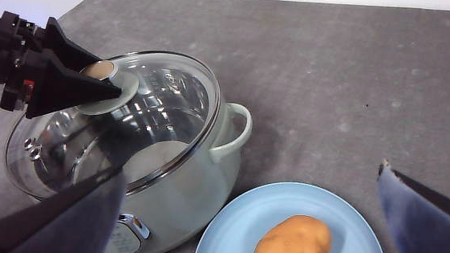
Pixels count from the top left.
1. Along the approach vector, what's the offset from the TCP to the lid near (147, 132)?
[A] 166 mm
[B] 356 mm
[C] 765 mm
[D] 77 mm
B
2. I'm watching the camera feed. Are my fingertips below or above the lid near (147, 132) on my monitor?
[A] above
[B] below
B
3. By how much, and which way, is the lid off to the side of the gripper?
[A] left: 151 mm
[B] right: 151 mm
A
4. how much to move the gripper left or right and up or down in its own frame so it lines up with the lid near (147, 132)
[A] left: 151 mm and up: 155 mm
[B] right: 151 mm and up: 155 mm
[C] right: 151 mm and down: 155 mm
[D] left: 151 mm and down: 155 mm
D
